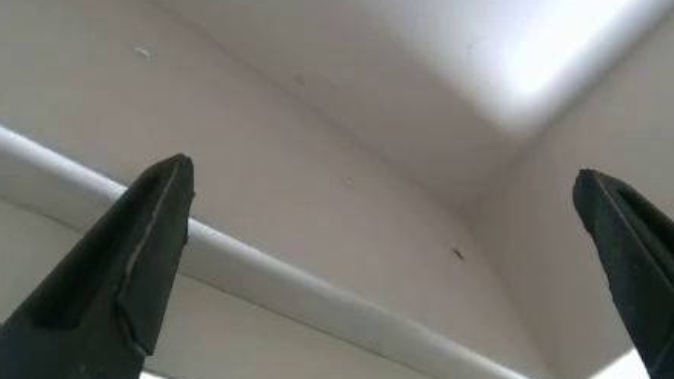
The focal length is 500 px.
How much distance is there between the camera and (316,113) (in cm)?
27.4

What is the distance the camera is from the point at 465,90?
11.24 inches

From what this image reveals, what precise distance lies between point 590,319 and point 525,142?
4.67 inches

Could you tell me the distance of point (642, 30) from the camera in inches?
10.55

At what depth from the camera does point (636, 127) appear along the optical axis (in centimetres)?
24.7

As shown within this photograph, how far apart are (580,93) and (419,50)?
0.101m

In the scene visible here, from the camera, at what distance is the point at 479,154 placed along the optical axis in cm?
30.7

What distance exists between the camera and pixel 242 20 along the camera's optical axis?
0.245m

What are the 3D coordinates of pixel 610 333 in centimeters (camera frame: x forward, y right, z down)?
(21.1, 11.8, 6.2)

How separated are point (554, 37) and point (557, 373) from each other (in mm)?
178

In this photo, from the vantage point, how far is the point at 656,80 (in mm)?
249

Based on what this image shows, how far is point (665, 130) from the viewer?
23.3 cm

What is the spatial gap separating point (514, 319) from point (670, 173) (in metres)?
0.098

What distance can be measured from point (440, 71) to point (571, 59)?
0.249ft

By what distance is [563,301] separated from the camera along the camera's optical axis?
235 mm

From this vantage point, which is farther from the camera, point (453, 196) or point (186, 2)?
point (453, 196)

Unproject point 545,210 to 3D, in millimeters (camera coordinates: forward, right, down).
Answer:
(268, 113, 11)

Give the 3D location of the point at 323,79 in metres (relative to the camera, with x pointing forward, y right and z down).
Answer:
(0.267, -0.007, -0.059)

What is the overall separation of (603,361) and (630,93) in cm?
13.9
